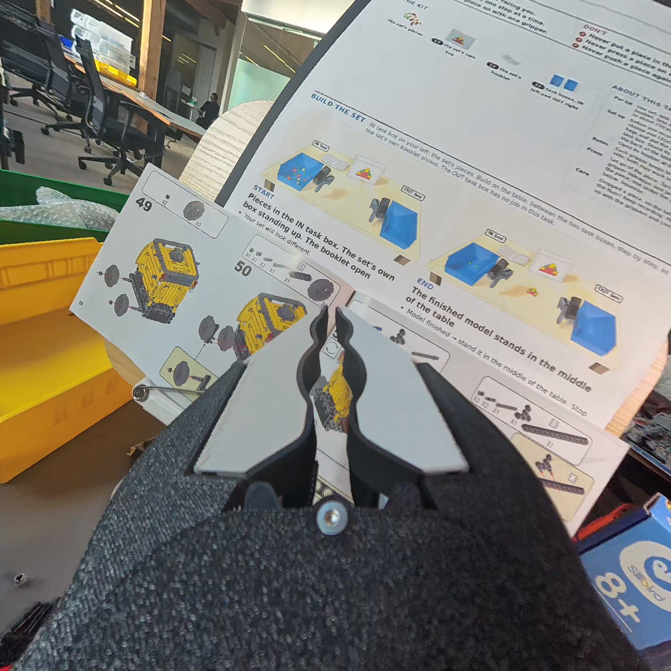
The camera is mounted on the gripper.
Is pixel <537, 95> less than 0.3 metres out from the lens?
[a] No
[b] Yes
b
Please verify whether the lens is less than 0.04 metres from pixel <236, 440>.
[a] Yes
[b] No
b
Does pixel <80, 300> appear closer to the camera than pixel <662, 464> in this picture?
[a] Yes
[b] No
a
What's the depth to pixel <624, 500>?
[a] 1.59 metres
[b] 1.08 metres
a
